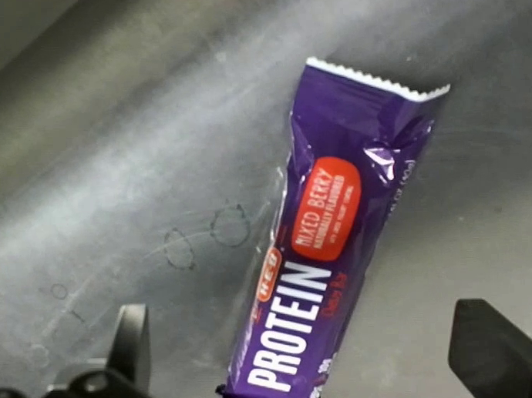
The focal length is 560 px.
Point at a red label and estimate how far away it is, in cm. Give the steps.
Pixel: (331, 199)
Opposite edges: (313, 258), (342, 159)
Span in pixels = sqrt((342 - 313)^2 + (258 - 159)^2) = 103 px
Physical span ≈ 3.6 cm
Depth = focal length * physical span / span in pixels = 560 * 3.6 / 103 = 19.6 cm
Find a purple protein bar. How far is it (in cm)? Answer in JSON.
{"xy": [361, 117], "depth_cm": 18.2}
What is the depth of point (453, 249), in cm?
21.5
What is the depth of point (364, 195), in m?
0.19
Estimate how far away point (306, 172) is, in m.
0.19
